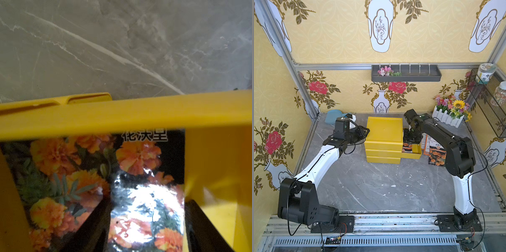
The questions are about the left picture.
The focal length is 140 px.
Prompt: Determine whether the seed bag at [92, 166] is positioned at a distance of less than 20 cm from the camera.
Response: Yes.

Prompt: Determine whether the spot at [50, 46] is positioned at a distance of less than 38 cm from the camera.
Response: Yes.

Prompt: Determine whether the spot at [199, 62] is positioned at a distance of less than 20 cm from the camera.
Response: Yes.

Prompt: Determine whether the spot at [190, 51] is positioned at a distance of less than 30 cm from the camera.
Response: Yes.

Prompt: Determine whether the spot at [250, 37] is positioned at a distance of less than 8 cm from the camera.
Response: No.

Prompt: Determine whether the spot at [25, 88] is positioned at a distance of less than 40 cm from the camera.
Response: Yes.

